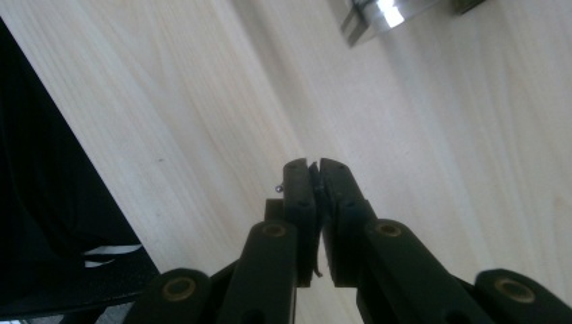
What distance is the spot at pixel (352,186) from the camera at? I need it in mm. 86mm
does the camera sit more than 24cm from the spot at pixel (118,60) no
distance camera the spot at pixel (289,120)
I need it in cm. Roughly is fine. 18cm
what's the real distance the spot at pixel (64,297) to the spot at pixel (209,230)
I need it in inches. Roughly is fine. 10in
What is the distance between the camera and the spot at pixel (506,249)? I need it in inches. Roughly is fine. 8in
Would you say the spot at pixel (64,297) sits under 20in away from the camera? yes
